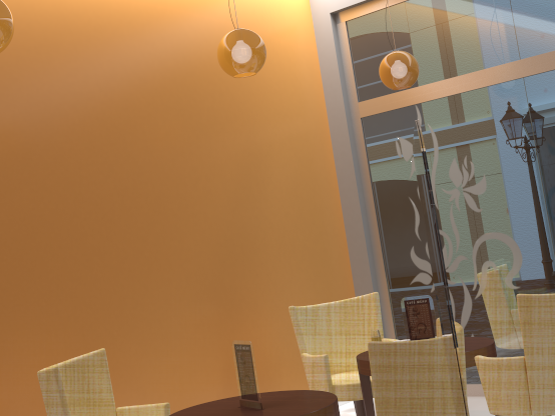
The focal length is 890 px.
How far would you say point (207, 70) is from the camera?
702 cm

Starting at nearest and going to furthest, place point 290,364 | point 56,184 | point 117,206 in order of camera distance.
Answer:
1. point 56,184
2. point 117,206
3. point 290,364

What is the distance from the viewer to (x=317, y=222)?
784cm

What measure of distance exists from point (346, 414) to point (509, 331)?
1492mm

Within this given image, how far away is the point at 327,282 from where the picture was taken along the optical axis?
7828mm

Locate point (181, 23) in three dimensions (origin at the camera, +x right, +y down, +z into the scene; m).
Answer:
(-0.75, -1.44, 6.86)

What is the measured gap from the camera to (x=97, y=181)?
5994 mm

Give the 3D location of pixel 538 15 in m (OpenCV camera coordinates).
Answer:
(2.02, -1.50, 7.00)

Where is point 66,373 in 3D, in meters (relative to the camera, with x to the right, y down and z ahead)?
(-1.17, 0.92, 4.91)

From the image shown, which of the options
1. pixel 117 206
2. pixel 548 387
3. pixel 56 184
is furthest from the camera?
pixel 117 206

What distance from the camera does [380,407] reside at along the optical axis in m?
3.67

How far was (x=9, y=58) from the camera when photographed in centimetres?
557

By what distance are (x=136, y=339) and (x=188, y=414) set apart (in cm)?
164

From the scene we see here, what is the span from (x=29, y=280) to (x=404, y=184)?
3615 mm

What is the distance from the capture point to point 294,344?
24.1 feet

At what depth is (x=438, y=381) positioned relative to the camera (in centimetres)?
373

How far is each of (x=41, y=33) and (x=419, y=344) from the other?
3.46 metres

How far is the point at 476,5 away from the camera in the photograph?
731cm

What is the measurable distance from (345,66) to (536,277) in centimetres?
252

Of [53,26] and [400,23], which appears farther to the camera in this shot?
[400,23]

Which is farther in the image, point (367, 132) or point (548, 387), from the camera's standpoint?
point (367, 132)

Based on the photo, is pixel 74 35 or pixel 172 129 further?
pixel 172 129

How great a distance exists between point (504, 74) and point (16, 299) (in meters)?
4.19
